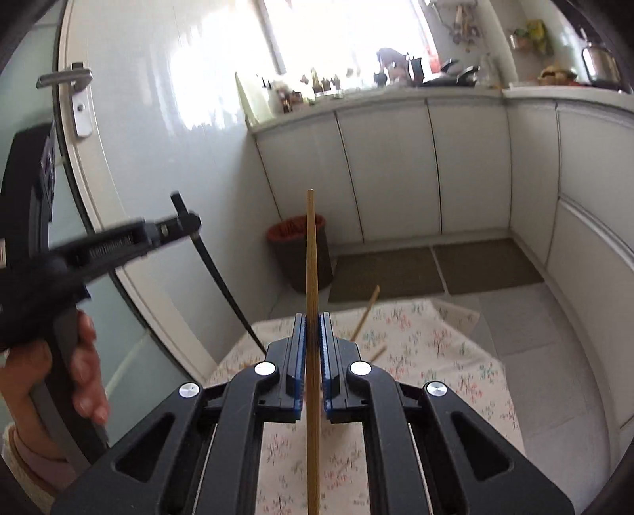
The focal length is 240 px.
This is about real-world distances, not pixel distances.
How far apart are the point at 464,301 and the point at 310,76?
5.212 ft

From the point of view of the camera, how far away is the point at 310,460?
0.101m

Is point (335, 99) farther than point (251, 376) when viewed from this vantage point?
Yes

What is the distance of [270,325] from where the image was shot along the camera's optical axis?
1.968 ft

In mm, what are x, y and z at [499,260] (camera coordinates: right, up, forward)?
(883, 9, 911)

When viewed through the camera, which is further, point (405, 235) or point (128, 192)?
point (405, 235)

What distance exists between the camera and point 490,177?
0.867 metres

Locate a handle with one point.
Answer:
[75,99]

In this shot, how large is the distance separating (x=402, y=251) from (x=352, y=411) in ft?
4.037

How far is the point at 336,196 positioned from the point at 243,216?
44.7cm

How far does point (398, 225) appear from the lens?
113.6 centimetres

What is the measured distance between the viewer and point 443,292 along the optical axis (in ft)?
2.896

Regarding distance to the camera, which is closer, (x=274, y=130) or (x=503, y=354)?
(x=503, y=354)

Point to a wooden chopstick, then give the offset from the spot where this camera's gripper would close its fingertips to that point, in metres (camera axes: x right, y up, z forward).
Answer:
(312, 254), offset (-0.001, 0.041, 0.019)

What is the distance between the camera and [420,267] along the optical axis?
3.477 ft

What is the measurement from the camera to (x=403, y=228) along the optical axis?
1.139m

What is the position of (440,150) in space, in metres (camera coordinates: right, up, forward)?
(0.555, 0.484, 0.880)

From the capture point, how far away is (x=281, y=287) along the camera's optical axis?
1206 mm

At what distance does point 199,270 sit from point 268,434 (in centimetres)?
52.3
